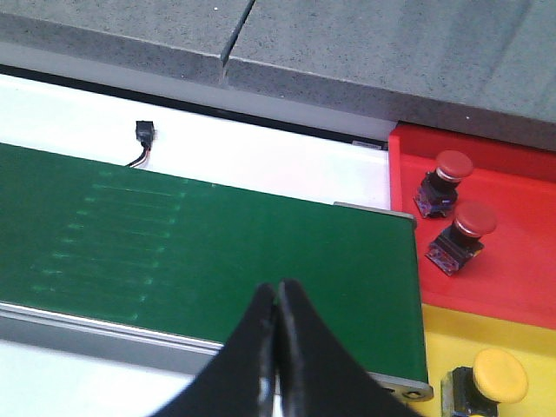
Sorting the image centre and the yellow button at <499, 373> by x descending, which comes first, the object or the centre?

the object

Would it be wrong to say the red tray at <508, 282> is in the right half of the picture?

no

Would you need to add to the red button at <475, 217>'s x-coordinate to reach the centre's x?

no

